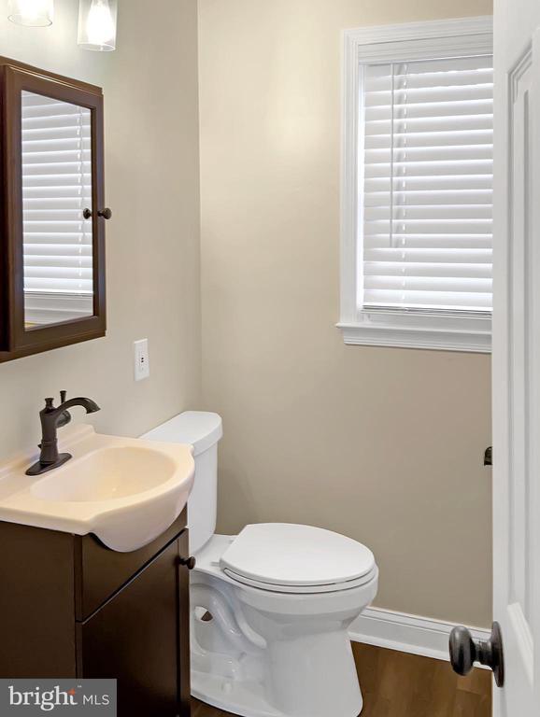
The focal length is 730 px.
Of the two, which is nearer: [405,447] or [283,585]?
[283,585]

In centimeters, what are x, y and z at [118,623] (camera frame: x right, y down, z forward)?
(-33, 58, 162)

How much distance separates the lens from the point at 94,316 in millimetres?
1923

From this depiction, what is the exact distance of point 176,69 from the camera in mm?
2486

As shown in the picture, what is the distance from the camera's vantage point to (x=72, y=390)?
1997 millimetres

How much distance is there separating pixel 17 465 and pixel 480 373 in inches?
58.9

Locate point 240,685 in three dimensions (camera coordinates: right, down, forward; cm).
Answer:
(-9, 103, 230)

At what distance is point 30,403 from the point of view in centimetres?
182

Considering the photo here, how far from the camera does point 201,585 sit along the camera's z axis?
2293 mm

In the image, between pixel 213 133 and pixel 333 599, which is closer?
pixel 333 599

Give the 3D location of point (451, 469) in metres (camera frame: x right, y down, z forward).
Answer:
(0.63, 0.38, 2.53)

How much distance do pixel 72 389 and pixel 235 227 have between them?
3.23 ft

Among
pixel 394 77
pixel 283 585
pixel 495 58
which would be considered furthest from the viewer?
pixel 394 77

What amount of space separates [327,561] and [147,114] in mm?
1489

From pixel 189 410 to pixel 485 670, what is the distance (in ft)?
4.49

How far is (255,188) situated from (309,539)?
124cm

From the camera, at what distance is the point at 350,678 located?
223cm

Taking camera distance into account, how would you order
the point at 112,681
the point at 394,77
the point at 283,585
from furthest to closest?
1. the point at 394,77
2. the point at 283,585
3. the point at 112,681

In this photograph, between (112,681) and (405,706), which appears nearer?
(112,681)

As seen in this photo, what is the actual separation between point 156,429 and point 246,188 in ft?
3.05

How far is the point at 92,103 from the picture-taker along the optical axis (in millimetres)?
1853

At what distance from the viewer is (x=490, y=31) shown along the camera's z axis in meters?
2.29

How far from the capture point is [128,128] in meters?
2.21
